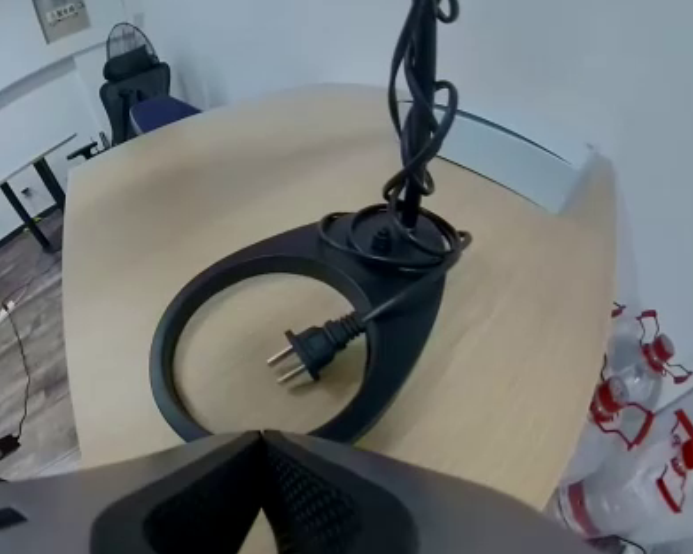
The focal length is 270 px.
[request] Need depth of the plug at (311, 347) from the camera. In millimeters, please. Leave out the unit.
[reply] 129
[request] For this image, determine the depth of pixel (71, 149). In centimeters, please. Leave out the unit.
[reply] 171.0
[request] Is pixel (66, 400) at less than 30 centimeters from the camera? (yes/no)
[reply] No
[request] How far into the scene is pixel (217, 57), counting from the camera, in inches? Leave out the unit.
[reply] 52.9
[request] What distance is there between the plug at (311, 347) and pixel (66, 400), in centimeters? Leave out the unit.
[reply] 141.6
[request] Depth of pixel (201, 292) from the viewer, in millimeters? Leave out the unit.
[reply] 161
